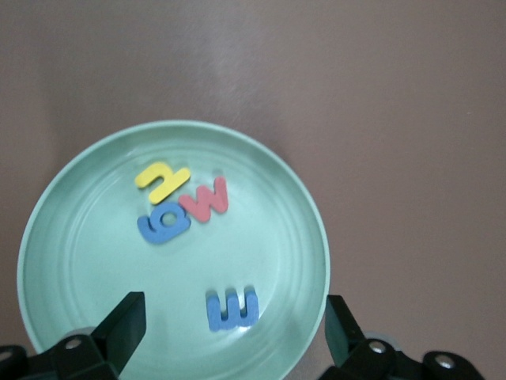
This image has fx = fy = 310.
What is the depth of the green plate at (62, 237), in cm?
19.7
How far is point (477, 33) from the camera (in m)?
0.25
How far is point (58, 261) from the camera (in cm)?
20.4
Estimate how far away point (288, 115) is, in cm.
23.2
